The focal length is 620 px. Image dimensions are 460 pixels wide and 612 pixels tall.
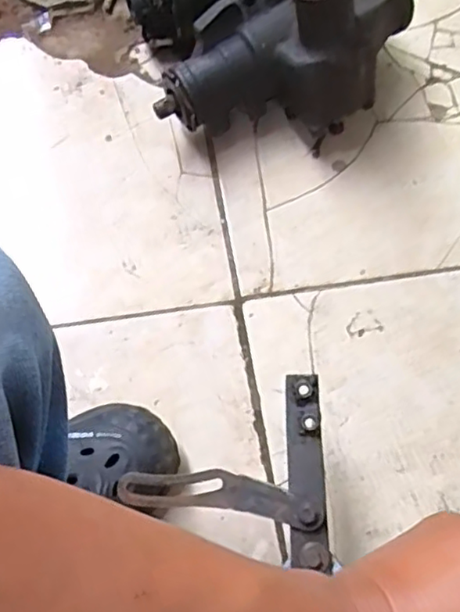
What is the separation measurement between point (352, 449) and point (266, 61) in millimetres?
397

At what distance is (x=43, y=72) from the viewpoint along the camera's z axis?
0.73 meters

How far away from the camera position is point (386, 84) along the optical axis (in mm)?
731

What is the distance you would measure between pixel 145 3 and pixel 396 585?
24.33 inches

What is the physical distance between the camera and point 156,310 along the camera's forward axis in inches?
26.03

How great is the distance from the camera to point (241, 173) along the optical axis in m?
0.71

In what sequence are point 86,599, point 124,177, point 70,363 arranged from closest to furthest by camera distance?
point 86,599 < point 70,363 < point 124,177

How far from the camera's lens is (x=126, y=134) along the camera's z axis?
71.5cm

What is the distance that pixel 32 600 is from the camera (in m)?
0.18

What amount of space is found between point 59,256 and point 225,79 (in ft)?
0.83

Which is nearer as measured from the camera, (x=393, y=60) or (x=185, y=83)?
(x=185, y=83)

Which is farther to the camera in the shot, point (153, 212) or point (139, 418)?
point (153, 212)

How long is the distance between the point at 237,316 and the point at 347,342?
0.12 m

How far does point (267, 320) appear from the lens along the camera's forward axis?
26.01 inches

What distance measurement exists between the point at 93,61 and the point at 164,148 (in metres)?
0.15

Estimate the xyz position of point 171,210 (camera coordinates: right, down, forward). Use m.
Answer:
(-0.065, -0.106, 0.693)

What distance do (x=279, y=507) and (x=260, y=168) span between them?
384mm

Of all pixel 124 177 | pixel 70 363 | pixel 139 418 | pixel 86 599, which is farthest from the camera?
pixel 124 177

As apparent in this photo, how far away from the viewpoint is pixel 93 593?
0.19 metres

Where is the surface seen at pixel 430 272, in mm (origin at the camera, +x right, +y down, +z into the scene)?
(214, -36, 679)

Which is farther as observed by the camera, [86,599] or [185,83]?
[185,83]

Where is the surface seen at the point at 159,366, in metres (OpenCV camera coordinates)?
(-0.073, 0.063, 0.645)

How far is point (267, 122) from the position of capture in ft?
2.34
